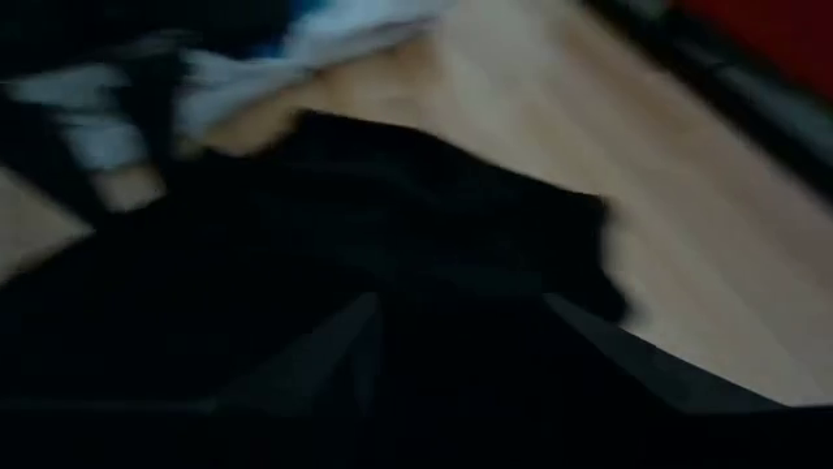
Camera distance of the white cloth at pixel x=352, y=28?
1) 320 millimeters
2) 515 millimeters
1) 320 millimeters
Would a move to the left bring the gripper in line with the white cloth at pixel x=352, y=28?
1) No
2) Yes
2) Yes
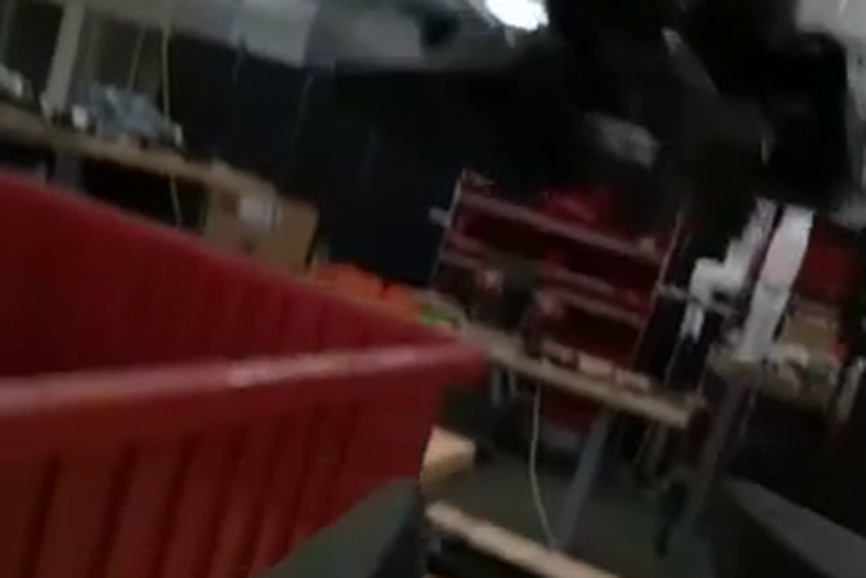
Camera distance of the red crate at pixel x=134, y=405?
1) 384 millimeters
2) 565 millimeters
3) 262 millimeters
3) 262 millimeters
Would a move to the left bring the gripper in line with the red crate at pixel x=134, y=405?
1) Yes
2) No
1) Yes
